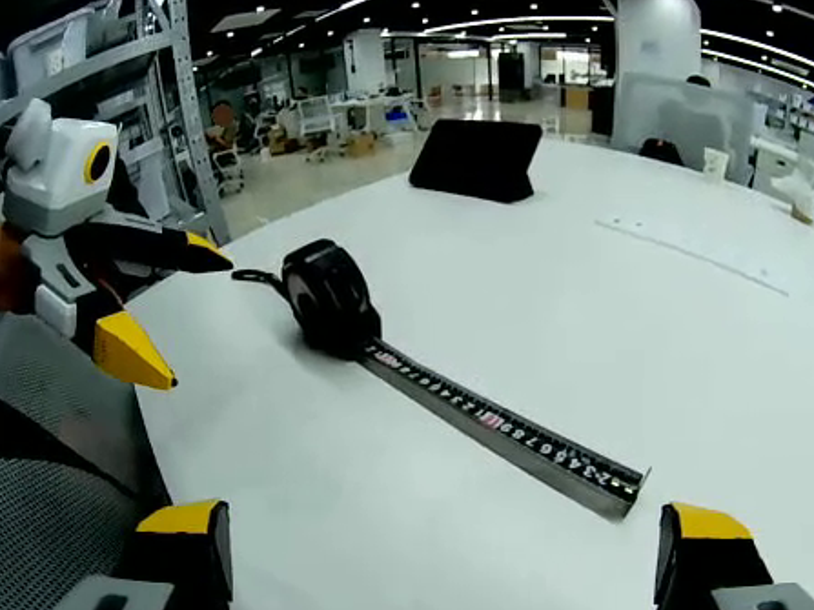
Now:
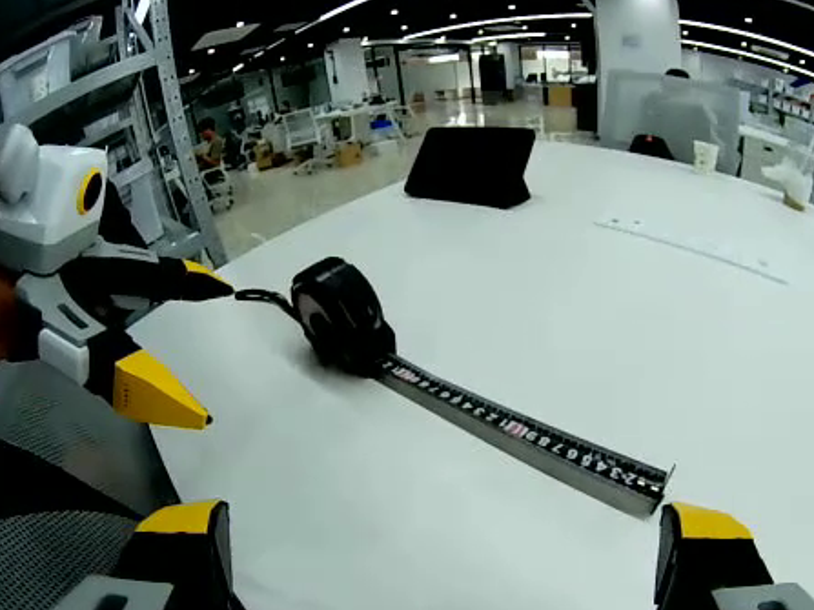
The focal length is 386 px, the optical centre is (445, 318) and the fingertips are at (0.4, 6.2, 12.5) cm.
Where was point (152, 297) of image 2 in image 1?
[153, 265]
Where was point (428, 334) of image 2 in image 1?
[418, 321]
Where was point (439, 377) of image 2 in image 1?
[420, 364]
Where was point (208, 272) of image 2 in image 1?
[209, 246]
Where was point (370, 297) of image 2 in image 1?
[357, 280]
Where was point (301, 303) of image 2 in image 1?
[290, 283]
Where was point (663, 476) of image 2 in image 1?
[639, 478]
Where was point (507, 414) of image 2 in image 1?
[483, 404]
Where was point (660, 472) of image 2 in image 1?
[635, 474]
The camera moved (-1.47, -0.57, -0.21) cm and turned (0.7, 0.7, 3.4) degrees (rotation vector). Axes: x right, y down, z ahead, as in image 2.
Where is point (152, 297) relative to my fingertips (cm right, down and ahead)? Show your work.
In image 1: (153, 265)
Lens distortion: too large to triangulate
Depth by eye ≈ 21.6 cm
Right of the camera ≈ -20.8 cm
Down from the camera ≈ -1.5 cm
Offset = (right, down, depth) - fingertips = (-20.8, -1.5, 21.6) - (0.4, 6.2, 12.5) = (-21.2, -7.7, 9.1) cm
Is that point where the fingertips would close? no
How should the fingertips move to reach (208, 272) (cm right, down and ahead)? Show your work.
In image 1: (209, 246)
Lens distortion: too large to triangulate
Depth by eye ≈ 24.7 cm
Right of the camera ≈ -17.6 cm
Down from the camera ≈ -3.5 cm
Offset = (right, down, depth) - fingertips = (-17.6, -3.5, 24.7) - (0.4, 6.2, 12.5) = (-18.0, -9.7, 12.2) cm
Is that point where the fingertips would close? no
